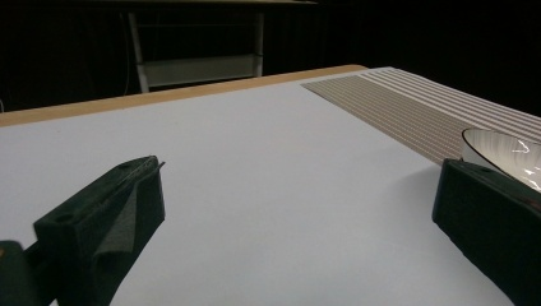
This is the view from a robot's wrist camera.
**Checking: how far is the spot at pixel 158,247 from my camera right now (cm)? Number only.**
20.5

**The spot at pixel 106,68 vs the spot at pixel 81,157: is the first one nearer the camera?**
Nope.

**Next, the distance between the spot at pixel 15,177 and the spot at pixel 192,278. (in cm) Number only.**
21.1

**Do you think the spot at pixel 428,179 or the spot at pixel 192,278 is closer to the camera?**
spot at pixel 192,278

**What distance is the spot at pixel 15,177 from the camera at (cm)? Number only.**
26.0

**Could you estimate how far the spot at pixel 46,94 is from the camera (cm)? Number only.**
133.5

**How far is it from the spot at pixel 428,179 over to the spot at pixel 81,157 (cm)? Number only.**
37.6

